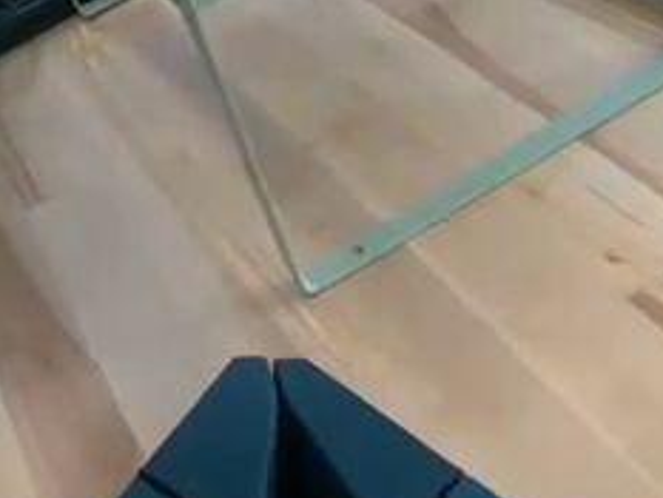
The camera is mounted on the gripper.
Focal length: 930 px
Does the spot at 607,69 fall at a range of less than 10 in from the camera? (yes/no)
No
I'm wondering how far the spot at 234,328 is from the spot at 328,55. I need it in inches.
7.3 in
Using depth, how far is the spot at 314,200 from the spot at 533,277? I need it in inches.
4.2 in
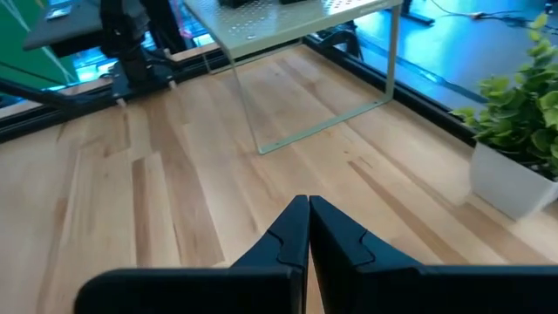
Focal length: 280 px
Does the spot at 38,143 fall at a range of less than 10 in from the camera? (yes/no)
No
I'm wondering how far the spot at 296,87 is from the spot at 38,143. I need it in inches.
19.1 in
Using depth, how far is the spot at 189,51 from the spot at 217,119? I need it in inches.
13.8 in
